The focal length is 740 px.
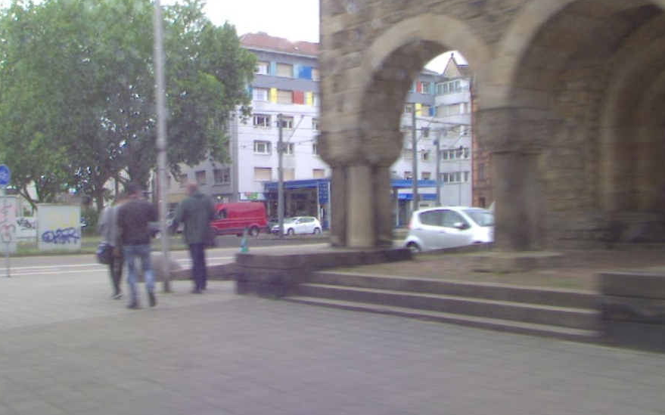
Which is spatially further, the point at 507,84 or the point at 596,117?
the point at 596,117

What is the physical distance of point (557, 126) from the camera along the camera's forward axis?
10.5m

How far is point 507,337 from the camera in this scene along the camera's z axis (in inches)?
309

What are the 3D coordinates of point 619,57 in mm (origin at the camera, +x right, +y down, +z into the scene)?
(5236, -2671, 14762)

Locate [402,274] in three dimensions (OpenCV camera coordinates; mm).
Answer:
(949, 908, 10692)

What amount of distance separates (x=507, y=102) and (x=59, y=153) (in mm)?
49124

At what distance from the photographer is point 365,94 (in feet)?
39.4

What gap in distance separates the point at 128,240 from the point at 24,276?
1073cm

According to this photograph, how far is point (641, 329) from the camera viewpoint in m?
6.98

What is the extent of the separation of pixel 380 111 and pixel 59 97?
45.7 metres

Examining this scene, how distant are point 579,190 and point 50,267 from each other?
15661mm

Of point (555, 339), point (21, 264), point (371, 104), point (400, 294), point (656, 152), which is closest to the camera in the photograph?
point (555, 339)

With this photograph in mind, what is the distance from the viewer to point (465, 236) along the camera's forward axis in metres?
20.4

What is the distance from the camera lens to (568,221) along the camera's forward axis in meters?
15.4

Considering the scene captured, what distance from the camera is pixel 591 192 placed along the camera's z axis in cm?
1515

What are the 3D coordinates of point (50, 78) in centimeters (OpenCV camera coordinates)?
(-2275, -1009, 5764)

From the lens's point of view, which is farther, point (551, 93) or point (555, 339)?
point (551, 93)

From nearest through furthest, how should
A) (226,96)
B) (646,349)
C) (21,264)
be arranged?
(646,349)
(21,264)
(226,96)

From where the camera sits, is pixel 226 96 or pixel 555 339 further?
pixel 226 96

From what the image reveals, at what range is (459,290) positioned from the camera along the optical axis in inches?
361

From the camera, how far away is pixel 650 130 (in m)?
14.8

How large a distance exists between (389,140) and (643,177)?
5.43 metres

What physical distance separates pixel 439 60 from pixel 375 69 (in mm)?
1061
